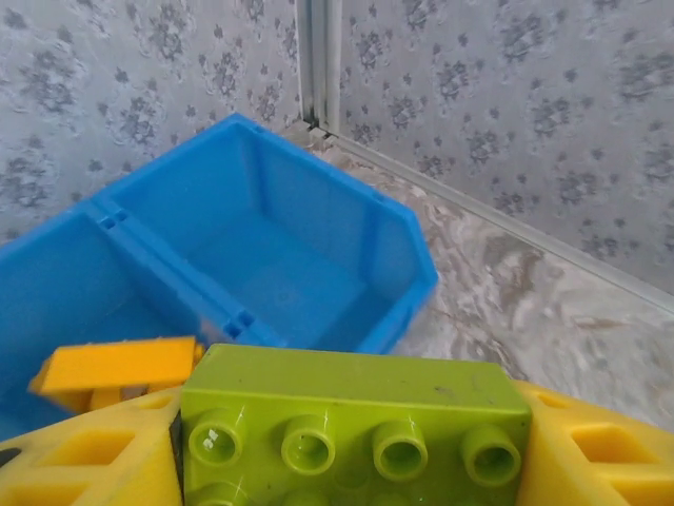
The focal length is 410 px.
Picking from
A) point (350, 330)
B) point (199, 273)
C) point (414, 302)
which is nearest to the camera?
point (199, 273)

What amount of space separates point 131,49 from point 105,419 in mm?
389

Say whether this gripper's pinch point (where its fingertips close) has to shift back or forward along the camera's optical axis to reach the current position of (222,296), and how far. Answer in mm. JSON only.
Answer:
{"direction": "forward", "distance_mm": 172}

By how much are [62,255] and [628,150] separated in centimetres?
51.6

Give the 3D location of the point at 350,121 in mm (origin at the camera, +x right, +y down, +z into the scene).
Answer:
(12, -196, 616)

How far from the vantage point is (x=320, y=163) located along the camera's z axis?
0.349 m

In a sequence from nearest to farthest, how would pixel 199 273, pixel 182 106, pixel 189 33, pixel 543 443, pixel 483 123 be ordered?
pixel 543 443, pixel 199 273, pixel 189 33, pixel 182 106, pixel 483 123

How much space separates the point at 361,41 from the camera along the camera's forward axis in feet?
1.697

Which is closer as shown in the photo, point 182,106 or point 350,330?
point 350,330

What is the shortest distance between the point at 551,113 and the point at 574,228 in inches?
5.76

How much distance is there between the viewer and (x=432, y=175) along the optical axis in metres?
0.583

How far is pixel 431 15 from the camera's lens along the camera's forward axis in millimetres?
444

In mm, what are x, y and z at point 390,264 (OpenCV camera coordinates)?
(42, 9, 362)

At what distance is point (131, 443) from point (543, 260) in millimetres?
447

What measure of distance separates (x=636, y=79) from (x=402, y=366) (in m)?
0.419

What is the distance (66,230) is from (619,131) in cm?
49.6

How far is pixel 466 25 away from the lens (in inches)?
16.84

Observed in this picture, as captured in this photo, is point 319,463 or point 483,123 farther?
point 483,123

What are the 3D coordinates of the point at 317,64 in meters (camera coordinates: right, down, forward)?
(-0.033, -0.254, 0.554)

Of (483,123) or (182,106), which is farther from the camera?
(483,123)

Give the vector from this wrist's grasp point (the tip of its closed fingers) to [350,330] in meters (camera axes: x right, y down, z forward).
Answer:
(0.006, 0.035, 0.283)

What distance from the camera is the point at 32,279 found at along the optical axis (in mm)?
300

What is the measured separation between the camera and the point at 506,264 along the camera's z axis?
0.431 meters

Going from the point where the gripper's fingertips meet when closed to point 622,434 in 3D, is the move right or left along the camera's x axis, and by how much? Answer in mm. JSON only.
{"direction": "right", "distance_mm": 45}

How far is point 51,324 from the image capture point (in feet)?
1.079

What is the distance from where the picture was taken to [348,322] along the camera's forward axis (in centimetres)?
38.0

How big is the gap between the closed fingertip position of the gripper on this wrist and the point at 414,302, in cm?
24.8
